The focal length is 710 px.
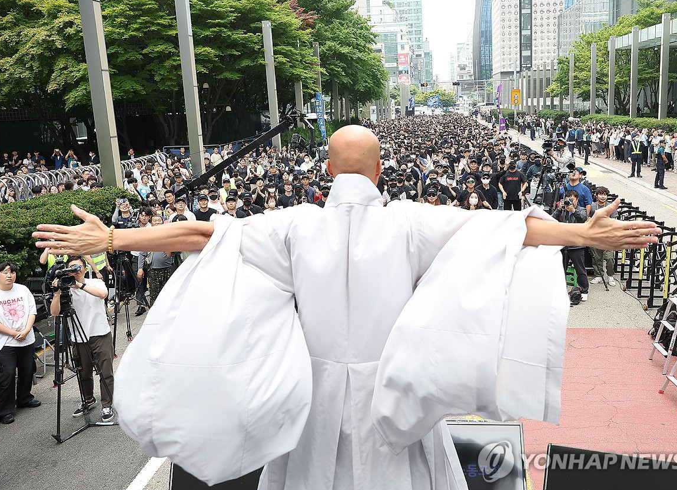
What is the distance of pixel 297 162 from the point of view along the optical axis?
26826 mm

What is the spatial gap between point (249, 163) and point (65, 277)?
57.4 feet

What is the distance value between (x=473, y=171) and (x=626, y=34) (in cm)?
4373

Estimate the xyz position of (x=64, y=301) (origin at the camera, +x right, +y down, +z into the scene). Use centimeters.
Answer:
(-269, 55, 700)

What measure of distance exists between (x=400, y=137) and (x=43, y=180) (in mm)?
25038

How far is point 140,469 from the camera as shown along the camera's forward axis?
6.30 metres

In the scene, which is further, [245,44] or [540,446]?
[245,44]

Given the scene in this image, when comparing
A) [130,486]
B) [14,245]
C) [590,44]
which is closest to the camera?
[130,486]

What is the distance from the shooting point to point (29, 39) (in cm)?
3113

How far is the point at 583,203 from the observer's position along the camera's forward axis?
12.4m

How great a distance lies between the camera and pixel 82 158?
132 feet

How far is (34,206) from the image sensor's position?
45.4 feet

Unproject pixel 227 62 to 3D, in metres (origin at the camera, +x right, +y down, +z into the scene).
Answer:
(-5.97, -9.86, 38.22)

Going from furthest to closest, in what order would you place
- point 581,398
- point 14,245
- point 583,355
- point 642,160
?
point 642,160, point 14,245, point 583,355, point 581,398

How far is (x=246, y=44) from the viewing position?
121 ft

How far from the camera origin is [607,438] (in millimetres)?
6274

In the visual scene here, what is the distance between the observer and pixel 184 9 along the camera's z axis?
22.1m

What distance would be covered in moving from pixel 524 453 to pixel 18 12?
3485 centimetres

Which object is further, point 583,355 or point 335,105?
point 335,105

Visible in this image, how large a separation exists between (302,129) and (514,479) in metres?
42.7

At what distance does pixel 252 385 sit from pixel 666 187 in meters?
25.6

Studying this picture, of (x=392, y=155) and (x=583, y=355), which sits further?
(x=392, y=155)

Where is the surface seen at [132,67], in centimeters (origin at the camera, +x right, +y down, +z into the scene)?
(-1024, -879, 3526)
